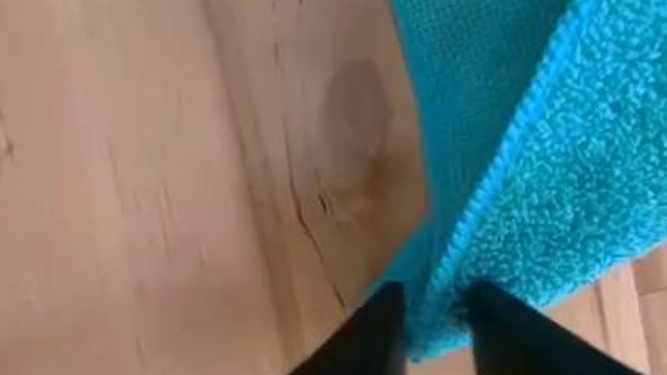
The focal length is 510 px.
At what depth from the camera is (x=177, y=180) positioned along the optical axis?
5.01 inches

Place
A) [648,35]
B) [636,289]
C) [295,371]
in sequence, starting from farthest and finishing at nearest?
[636,289] > [648,35] > [295,371]

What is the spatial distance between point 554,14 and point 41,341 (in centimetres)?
13.8

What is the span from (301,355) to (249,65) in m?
0.072

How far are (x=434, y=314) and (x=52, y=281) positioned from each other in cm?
8.9

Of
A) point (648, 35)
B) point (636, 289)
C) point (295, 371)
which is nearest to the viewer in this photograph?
point (295, 371)

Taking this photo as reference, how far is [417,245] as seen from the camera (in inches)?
4.79

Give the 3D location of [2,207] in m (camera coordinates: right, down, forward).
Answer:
(-0.076, 0.005, 0.127)

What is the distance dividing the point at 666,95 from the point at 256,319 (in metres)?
0.106

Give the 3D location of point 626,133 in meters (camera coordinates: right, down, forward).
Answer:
(0.063, -0.012, 0.102)

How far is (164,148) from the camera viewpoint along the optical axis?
128 mm

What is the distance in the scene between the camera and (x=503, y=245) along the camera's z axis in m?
0.103

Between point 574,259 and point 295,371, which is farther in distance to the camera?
point 574,259

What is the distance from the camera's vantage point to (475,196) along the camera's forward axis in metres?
0.103

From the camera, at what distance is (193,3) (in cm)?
12.9

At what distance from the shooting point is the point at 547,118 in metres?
0.103

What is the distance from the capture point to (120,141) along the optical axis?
5.03 inches

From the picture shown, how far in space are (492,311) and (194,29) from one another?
9.5 centimetres

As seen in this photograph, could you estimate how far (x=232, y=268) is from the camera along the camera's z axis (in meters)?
0.126

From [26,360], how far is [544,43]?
13.8 cm

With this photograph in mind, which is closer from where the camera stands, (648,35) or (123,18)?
(648,35)

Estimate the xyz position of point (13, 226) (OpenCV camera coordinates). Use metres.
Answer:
(-0.073, 0.009, 0.127)
